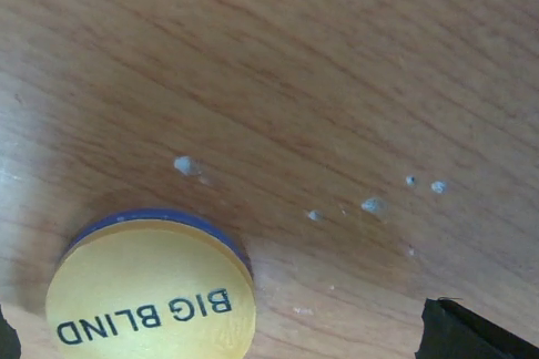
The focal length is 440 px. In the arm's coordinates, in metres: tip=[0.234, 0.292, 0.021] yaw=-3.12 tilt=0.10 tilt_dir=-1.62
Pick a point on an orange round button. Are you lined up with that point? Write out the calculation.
Orange round button: at (152, 307)
Going straight down, the gripper lands at: (214, 318)
Offset right in the image: about -0.014 m
Offset up in the image: about 0.002 m
Image right, in the arm's axes = (cos(yaw), sin(yaw)) = (cos(-3.12), sin(-3.12)) = (-1.000, -0.022)
Image up, in the arm's axes = (-sin(yaw), cos(yaw)) = (0.022, -1.000)
Move = offset right * image right + offset up * image up = -0.014 * (-1.000, -0.022) + 0.002 * (0.022, -1.000) = (0.014, -0.002) m
Target = tip + move = (0.234, 0.292) + (0.014, -0.002) = (0.248, 0.290) m
Length of the move = sqrt(0.014^2 + (-0.002)^2) = 0.014 m
Lined up (within 0.02 m)? 0.014 < 0.02, so yes
